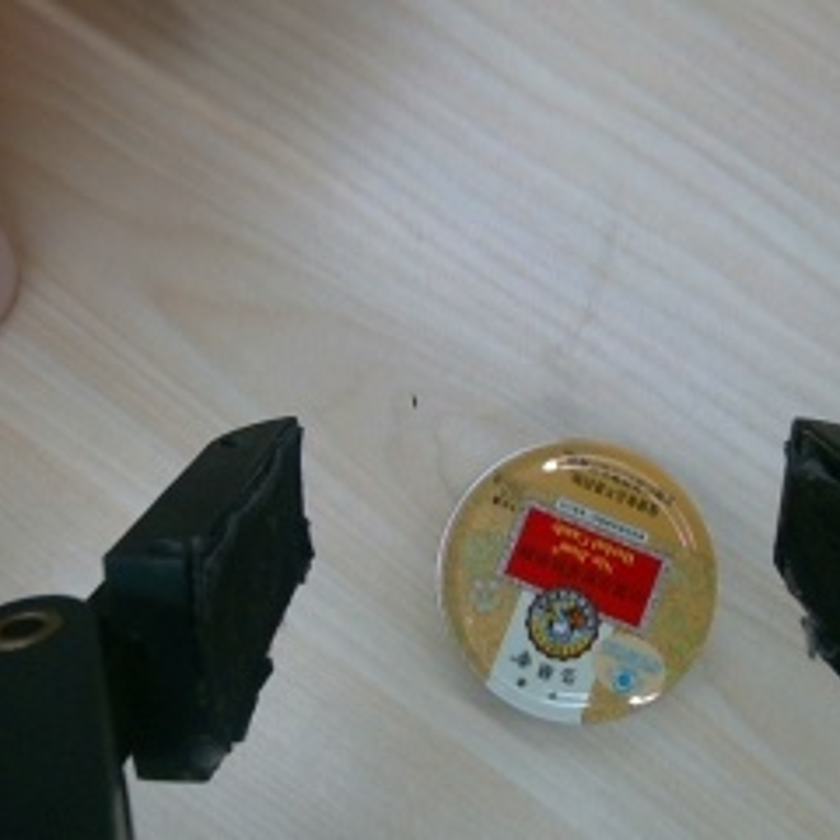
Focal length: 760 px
(1) Width of the small round tin greater than 1.9 inches? (Y/N)
Solution: Y.
(2) What's the camera's distance to the small round tin? Report lengths in inches. Tell me briefly.
Solution: Depth: 7.4 inches.
